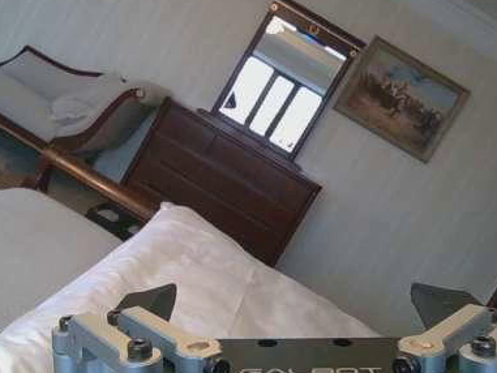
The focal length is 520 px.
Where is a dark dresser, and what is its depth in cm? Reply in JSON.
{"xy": [193, 163], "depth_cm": 328.8}
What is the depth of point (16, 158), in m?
3.277
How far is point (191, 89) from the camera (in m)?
3.699
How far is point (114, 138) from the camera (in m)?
3.325
